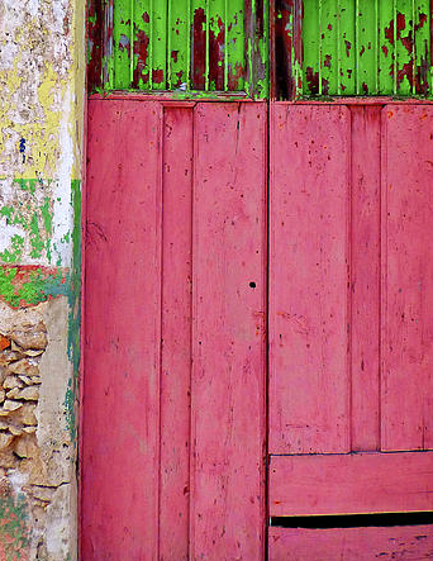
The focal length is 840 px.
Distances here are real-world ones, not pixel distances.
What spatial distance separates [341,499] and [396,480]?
22 cm

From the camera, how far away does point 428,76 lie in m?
3.09

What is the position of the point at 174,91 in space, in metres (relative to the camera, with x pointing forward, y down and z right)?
(3.13, -0.71, -0.16)

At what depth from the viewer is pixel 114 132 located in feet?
10.4

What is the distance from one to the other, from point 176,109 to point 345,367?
1.17 meters

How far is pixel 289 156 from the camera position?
3.15 metres

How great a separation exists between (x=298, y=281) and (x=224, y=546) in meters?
1.03

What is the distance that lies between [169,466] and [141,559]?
0.36 meters

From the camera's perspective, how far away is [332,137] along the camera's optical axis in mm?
3134

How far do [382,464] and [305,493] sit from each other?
312 mm

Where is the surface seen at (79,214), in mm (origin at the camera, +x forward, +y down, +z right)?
(3099, -243, -500)

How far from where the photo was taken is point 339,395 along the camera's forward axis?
10.7ft

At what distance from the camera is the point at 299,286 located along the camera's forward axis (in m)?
3.22

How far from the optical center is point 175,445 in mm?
3301

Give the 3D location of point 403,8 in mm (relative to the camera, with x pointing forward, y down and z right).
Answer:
(3065, -1031, 708)

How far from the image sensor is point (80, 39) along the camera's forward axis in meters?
3.04

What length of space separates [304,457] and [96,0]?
1.90m

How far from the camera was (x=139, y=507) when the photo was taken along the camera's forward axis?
332 centimetres
